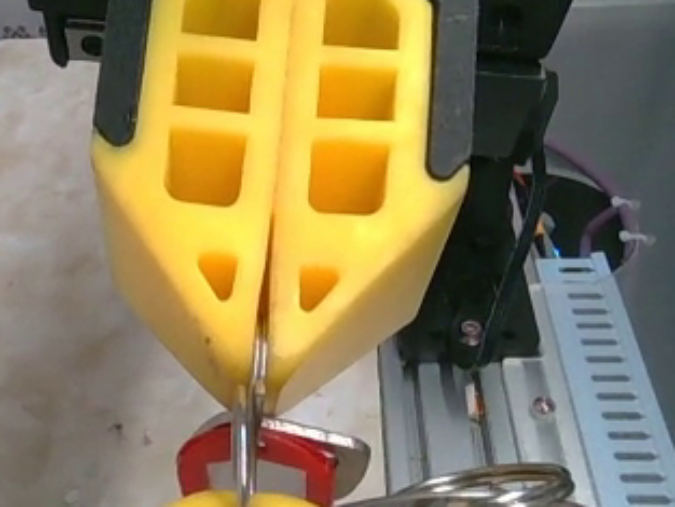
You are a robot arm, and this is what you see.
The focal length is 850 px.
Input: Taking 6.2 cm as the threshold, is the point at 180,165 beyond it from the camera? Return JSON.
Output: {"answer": true}
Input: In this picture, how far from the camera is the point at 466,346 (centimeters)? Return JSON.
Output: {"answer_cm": 43.2}
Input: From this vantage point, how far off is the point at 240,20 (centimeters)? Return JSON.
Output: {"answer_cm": 12.2}
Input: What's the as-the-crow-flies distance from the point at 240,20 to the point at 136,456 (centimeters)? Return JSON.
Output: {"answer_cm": 31.6}
